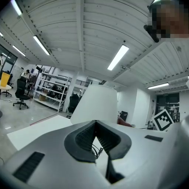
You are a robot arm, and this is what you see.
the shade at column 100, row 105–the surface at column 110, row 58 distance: 2.48 m
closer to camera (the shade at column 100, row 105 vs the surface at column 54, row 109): the shade at column 100, row 105
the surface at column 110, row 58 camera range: 2.01 m
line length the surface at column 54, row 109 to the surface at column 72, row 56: 3.00 m
